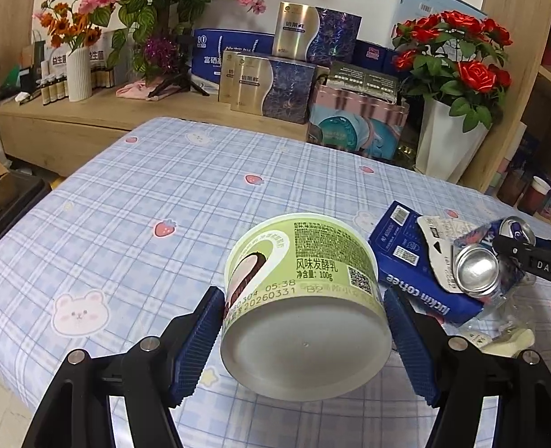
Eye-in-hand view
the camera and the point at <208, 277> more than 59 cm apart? no
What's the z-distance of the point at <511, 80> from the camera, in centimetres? roughly 39.0 cm
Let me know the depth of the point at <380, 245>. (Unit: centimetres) roughly 27.6 cm
